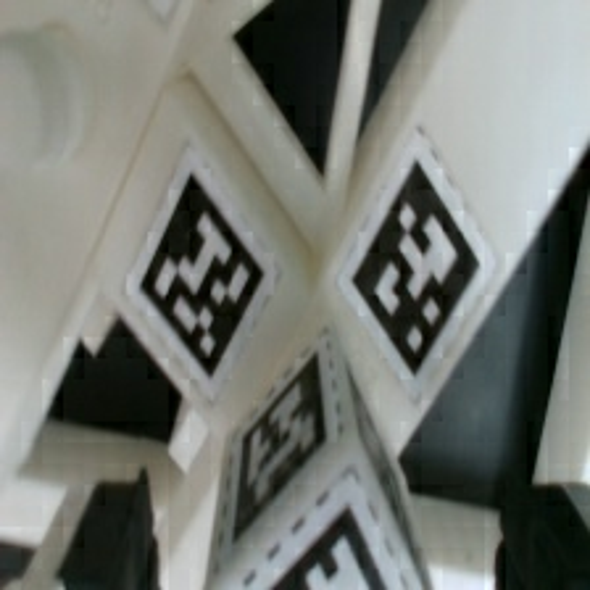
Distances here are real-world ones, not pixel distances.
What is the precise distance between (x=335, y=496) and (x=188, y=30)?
6.6cm

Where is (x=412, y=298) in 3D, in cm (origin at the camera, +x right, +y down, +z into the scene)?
(2.7, 0.1, 10.0)

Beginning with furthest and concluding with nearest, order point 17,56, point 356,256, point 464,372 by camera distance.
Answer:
point 464,372 → point 356,256 → point 17,56

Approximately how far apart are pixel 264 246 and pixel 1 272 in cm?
6.3

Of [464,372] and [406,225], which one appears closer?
[406,225]

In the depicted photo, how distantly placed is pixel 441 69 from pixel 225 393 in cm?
6.8

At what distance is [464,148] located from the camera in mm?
95

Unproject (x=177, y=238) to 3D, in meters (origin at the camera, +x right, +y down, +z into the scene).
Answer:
(-0.029, -0.007, 0.100)

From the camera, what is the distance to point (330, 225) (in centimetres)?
10.5

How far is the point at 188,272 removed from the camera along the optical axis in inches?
4.00

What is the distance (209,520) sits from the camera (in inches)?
4.53

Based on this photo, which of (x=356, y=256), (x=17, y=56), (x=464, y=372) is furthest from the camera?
(x=464, y=372)

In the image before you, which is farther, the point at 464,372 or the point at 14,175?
the point at 464,372

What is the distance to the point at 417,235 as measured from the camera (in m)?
0.10

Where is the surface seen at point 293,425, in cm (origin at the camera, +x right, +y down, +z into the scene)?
(-0.1, 1.6, 8.6)

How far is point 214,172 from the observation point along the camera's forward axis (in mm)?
98

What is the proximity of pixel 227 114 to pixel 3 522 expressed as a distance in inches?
5.84

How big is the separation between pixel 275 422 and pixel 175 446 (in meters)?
0.12

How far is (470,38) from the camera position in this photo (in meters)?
0.09

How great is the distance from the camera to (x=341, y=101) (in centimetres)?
10.4

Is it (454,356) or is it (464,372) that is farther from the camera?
(464,372)

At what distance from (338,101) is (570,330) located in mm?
151

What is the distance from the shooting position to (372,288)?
0.10 meters
